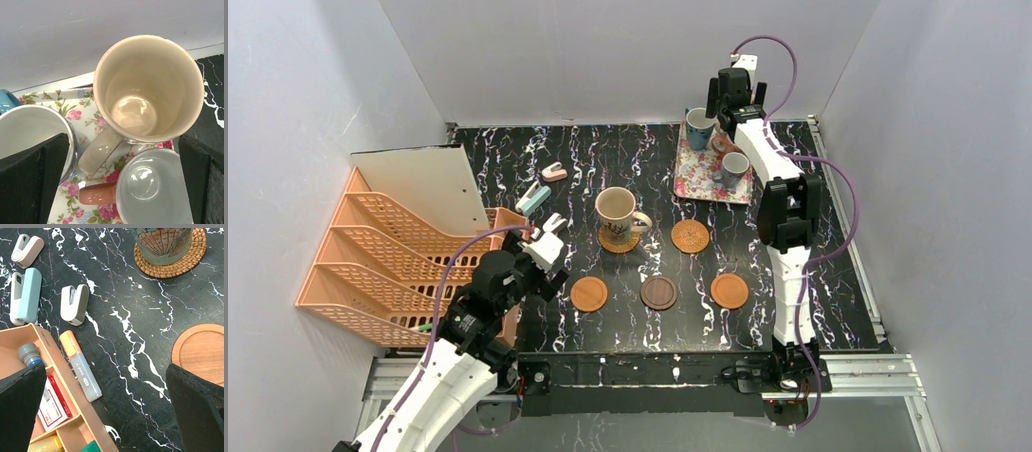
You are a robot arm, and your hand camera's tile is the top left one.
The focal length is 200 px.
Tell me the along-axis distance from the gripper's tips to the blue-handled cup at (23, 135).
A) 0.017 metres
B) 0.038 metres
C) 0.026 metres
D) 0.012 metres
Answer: B
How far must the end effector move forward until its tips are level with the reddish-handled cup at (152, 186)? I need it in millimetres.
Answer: 10 millimetres
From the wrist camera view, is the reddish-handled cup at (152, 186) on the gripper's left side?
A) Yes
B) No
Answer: B
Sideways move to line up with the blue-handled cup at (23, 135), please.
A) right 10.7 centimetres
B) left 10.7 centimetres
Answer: B
